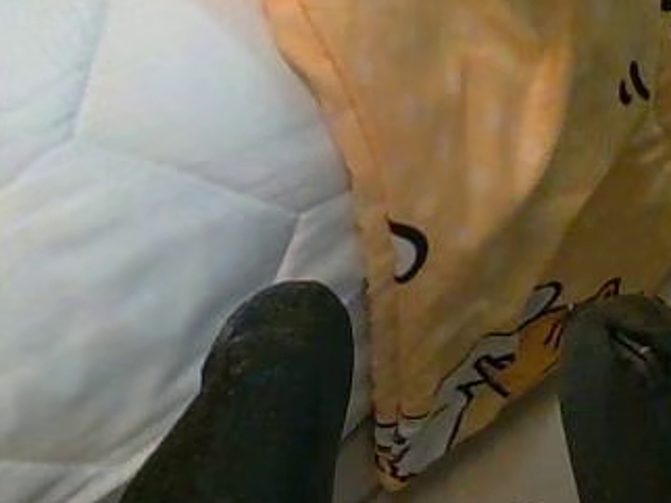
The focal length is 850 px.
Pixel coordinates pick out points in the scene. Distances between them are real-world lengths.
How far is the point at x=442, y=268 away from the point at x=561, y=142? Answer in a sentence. They're about 0.092 m apart.
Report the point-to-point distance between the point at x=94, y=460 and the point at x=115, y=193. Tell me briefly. Somewhere around 0.099 m.
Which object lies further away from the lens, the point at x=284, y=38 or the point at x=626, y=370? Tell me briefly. The point at x=284, y=38, by depth.
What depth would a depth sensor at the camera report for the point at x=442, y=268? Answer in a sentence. The camera is 0.398 m from the point at x=442, y=268.
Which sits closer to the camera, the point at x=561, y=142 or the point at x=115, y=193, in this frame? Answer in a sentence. That would be the point at x=115, y=193.
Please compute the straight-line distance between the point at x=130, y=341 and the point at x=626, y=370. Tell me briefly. Approximately 0.251 m.
